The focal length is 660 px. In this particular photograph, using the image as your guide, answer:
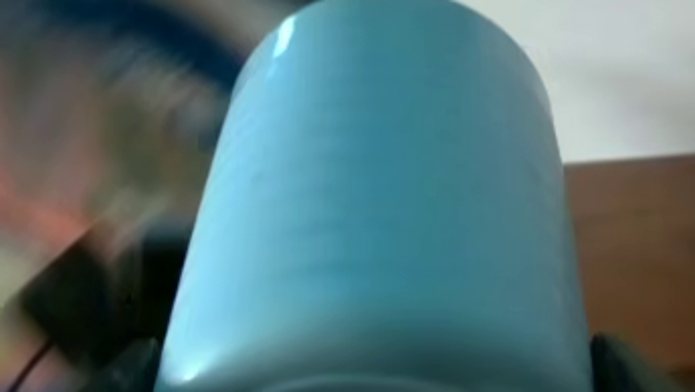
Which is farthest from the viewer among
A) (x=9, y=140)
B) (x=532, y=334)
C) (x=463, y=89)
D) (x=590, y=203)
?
(x=9, y=140)

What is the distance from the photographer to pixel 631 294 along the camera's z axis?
2.226 feet

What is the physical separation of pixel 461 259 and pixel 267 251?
0.03m

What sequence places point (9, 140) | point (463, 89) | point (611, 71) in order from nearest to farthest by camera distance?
point (463, 89)
point (611, 71)
point (9, 140)

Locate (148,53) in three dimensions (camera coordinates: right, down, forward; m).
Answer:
(-0.314, -0.227, 1.045)

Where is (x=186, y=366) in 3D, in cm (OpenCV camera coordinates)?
(-2.1, 2.2, 8.9)

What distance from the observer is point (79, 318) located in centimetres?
39.8

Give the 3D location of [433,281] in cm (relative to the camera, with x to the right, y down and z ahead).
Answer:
(1.1, 1.1, 8.6)

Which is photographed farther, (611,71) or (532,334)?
(611,71)

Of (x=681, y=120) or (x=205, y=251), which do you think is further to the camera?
(x=681, y=120)

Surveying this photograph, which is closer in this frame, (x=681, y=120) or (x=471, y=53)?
(x=471, y=53)

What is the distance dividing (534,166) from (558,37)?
53.9 centimetres

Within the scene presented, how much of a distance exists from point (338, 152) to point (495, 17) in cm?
57.3

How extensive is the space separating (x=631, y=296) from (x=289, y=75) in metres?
0.65

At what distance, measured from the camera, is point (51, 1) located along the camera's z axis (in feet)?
3.28

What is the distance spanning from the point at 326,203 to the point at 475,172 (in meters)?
0.02

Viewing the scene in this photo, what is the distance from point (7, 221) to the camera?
98.4cm

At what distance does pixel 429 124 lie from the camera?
0.10 meters

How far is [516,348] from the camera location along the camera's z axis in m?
0.08

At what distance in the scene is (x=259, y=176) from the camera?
0.10 metres

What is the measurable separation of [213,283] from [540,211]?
0.05m

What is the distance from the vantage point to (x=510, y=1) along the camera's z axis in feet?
1.93

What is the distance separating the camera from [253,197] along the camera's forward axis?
0.10 meters
